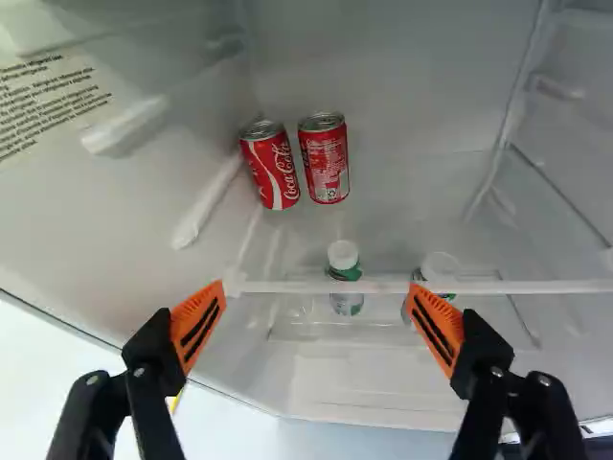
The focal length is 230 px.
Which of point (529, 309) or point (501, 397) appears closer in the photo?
point (501, 397)

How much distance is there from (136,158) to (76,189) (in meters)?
0.046

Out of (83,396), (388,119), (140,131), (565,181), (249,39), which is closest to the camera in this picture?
(83,396)

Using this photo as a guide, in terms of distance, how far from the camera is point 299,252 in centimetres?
46.2

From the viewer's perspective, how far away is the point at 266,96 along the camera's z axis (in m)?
0.341

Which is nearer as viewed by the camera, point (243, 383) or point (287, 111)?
point (243, 383)

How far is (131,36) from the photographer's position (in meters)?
0.147

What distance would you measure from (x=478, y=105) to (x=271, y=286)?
15.05 inches

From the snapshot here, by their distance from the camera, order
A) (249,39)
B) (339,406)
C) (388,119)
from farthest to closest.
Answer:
(339,406) → (388,119) → (249,39)

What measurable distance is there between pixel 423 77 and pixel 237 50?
24.9 cm

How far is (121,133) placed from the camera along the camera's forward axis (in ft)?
0.456

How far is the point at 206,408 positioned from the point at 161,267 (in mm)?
482

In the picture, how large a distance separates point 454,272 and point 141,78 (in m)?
0.336

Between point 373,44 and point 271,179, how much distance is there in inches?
8.60

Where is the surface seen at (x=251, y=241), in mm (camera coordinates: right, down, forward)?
(-88, 2, 306)

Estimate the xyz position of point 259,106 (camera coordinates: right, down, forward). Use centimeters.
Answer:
(-8.8, -20.4, 34.4)

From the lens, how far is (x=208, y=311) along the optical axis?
151 millimetres

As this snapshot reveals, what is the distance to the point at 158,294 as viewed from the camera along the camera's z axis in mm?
173

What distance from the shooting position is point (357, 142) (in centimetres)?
37.8

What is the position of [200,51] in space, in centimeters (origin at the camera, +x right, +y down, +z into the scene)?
(-11.4, -18.6, 21.8)

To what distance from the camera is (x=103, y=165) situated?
0.437ft

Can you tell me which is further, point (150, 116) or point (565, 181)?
point (565, 181)

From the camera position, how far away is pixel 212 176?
0.238 m
